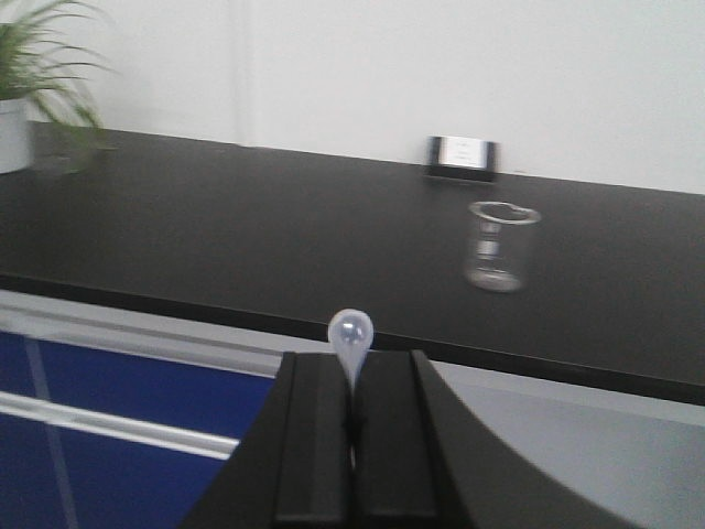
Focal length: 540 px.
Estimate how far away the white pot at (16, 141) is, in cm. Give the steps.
Actual size ≈ 12.6 cm
Edges: (16, 99), (16, 170)
Size in the image = 170 - 99 = 71 px
Depth = focal length × actual size / size in the image = 540 × 12.6 / 71 = 95.8 cm
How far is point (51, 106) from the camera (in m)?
1.18
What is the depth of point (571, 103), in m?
1.16
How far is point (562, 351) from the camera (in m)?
0.57
